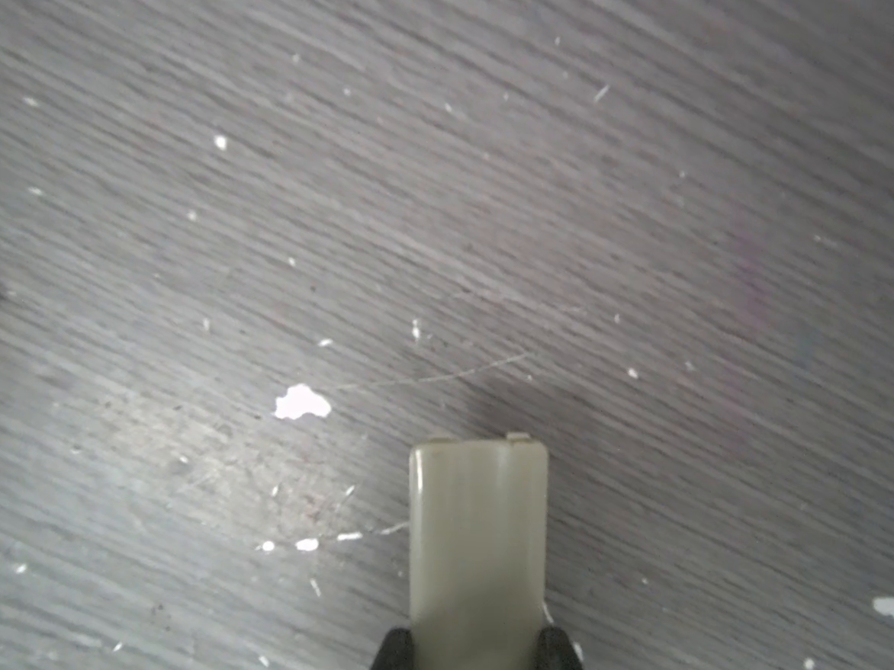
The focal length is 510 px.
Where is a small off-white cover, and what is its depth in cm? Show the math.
Position in the image: (479, 485)
Opposite edges: (410, 597), (543, 597)
Size in pixels = 543 - 410 = 133 px
True size: about 2.3 cm
Depth = focal length * true size / size in pixels = 510 * 2.3 / 133 = 8.8 cm
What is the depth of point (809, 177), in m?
0.101
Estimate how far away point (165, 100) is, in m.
0.097
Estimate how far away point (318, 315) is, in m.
0.103
